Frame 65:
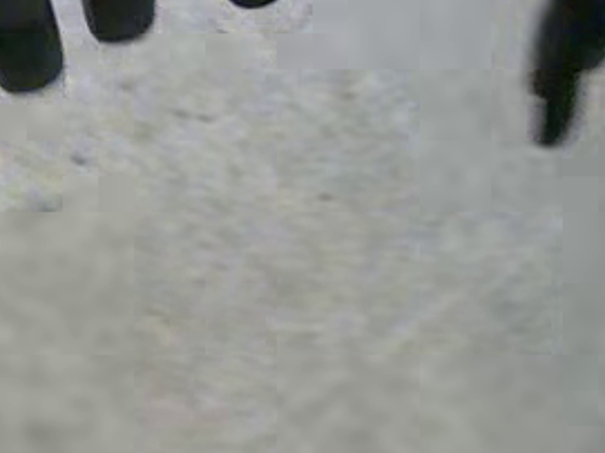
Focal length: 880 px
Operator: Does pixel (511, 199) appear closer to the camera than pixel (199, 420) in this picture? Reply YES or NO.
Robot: NO.
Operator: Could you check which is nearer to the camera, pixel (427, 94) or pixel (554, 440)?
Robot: Pixel (554, 440).
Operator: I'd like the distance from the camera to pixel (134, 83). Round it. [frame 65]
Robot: Approximately 86 centimeters.
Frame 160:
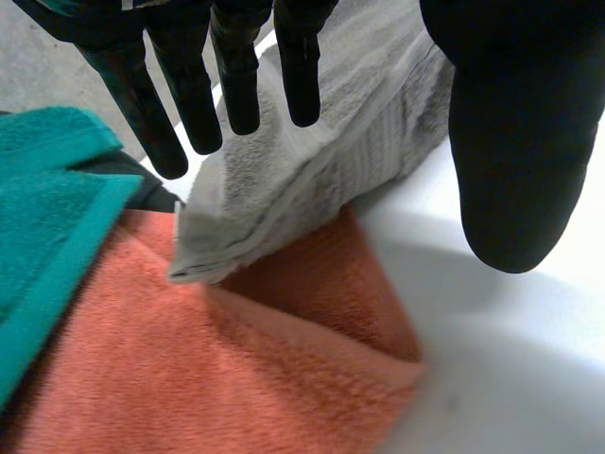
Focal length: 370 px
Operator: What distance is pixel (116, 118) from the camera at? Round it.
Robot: Approximately 56 centimeters.
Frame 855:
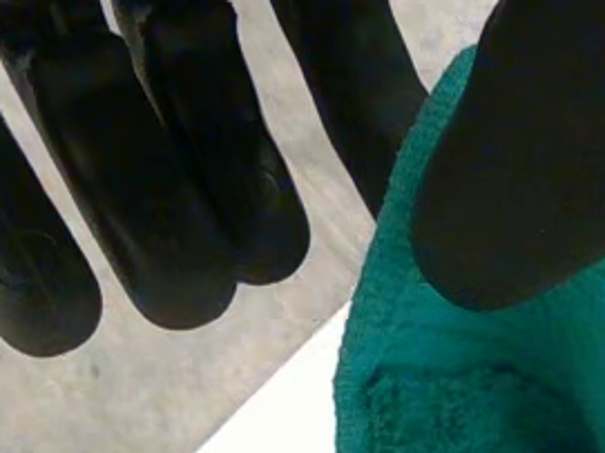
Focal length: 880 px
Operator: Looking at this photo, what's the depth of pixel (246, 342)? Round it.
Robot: Approximately 68 centimeters.
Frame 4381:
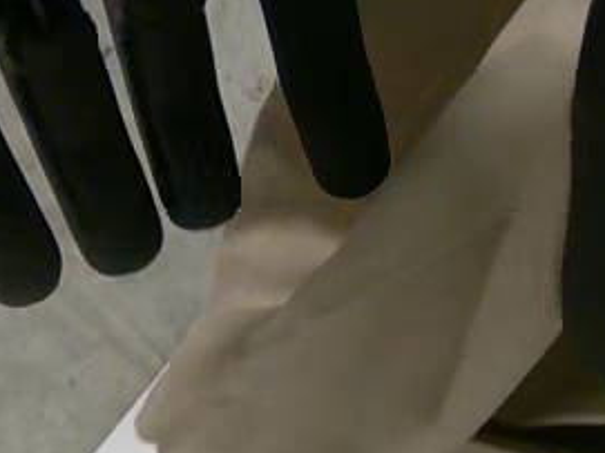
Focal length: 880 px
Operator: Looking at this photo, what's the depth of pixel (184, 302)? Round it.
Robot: Approximately 58 centimeters.
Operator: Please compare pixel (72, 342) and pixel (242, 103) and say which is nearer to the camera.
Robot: Pixel (72, 342).
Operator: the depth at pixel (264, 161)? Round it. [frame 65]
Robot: Approximately 88 centimeters.
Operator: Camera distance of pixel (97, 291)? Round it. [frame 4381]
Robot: Approximately 55 centimeters.
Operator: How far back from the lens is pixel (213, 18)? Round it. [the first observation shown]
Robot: Approximately 95 centimeters.
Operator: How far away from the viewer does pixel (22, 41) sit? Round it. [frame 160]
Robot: Approximately 49 centimeters.
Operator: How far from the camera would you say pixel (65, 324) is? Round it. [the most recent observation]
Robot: Approximately 53 centimeters.
